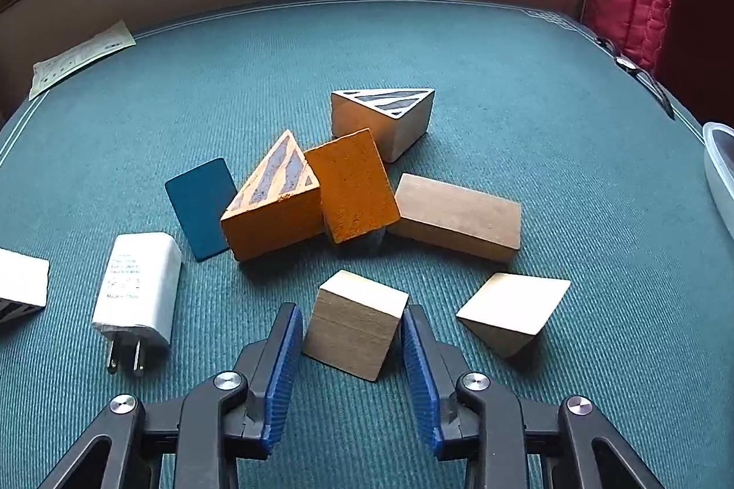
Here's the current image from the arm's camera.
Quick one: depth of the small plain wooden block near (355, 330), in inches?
The small plain wooden block near (355, 330) appears at a camera distance of 4.6 in.
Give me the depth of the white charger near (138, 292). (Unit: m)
The distance between the lens and the white charger near (138, 292) is 0.116 m.
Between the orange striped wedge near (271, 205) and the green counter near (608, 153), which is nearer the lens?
Weighing the green counter near (608, 153) against the orange striped wedge near (271, 205) for camera distance, the nearer is the orange striped wedge.
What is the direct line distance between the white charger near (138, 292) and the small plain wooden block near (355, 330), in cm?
The distance separating the white charger near (138, 292) and the small plain wooden block near (355, 330) is roughly 8.2 cm.
